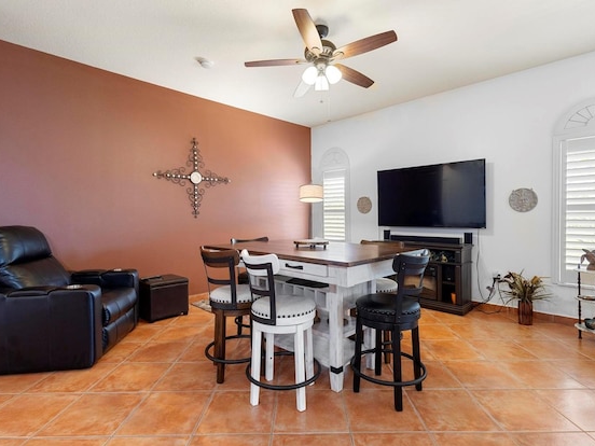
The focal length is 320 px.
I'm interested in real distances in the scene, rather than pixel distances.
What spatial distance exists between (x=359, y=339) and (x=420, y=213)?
284 centimetres

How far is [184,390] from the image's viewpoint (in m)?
2.24

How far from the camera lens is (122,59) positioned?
138 inches

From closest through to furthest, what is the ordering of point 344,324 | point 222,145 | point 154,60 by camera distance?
point 344,324 → point 154,60 → point 222,145

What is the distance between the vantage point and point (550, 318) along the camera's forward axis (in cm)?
350

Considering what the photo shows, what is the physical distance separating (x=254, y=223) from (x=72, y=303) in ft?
10.1

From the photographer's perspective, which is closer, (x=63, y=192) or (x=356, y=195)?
(x=63, y=192)

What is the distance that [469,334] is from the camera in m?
3.17

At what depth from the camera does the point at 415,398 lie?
208 centimetres

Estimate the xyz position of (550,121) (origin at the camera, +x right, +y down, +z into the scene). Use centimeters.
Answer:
(284, -114, 347)

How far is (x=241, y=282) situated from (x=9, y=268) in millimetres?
1927

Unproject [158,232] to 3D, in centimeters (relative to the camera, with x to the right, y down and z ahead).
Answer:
(-185, 12, 430)

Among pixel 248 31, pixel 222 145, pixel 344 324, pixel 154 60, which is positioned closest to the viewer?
pixel 344 324

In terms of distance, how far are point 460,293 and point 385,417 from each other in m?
2.38

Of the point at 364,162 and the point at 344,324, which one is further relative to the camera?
the point at 364,162

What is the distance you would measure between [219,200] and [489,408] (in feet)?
13.4

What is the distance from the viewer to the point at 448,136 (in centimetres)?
429

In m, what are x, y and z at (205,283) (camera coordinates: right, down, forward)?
(-1.36, 0.90, 4.74)

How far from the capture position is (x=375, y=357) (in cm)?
234

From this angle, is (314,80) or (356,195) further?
(356,195)

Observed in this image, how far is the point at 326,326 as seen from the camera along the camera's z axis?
8.05 feet

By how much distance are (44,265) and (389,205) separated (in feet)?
13.9

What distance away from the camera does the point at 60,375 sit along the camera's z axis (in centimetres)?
247
